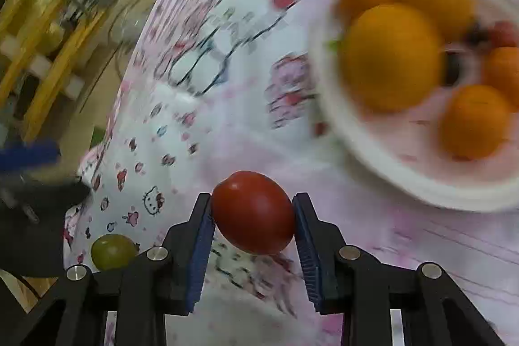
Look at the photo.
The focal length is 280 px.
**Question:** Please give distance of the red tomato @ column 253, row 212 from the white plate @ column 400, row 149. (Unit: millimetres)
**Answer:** 95 mm

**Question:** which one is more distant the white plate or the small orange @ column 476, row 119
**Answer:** the white plate

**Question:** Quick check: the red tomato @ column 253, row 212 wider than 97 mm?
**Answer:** no

